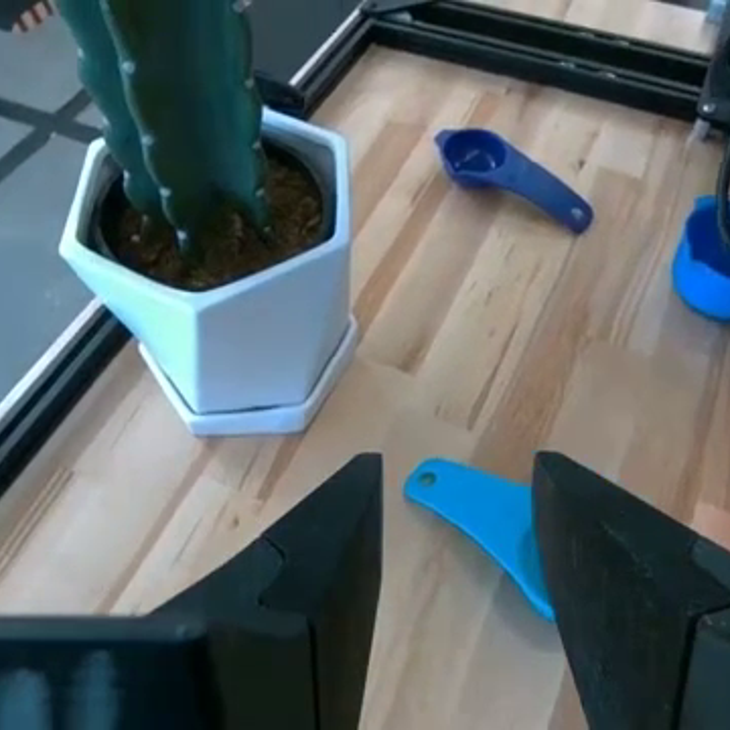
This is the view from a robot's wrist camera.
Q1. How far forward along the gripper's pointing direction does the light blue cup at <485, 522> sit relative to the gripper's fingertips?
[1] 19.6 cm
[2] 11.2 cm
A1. 1

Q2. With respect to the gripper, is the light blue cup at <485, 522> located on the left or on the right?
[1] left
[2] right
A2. 2

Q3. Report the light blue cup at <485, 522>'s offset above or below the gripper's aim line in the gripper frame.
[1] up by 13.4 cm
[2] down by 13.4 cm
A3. 2

